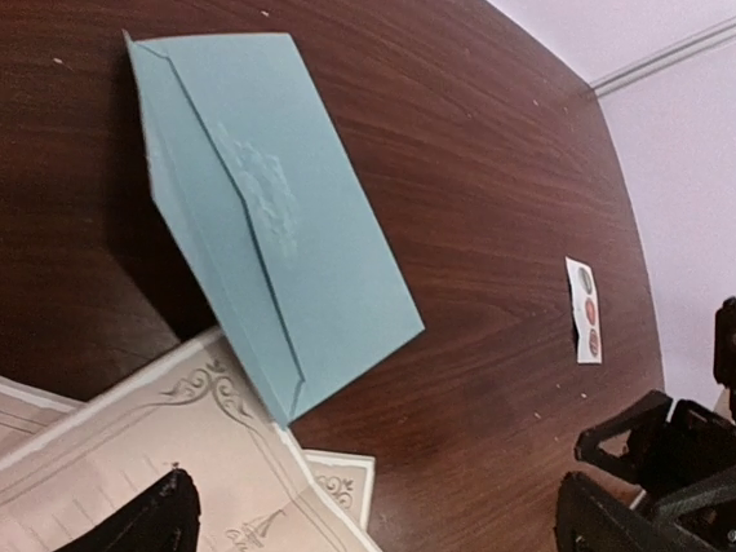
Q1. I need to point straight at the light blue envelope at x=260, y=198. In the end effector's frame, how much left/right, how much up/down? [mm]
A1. You'd move 62 mm to the left and 33 mm up.

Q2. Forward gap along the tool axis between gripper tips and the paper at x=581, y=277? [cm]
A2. 35.4 cm from the fingertips.

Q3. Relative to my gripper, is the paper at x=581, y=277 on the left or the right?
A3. The paper at x=581, y=277? right.

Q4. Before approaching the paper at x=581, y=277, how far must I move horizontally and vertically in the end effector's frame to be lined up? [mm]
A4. Aligning the claw with the paper at x=581, y=277 in gripper coordinates takes 231 mm to the right and 101 mm down.

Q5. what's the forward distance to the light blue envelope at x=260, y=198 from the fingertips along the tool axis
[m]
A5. About 0.156 m along the axis.

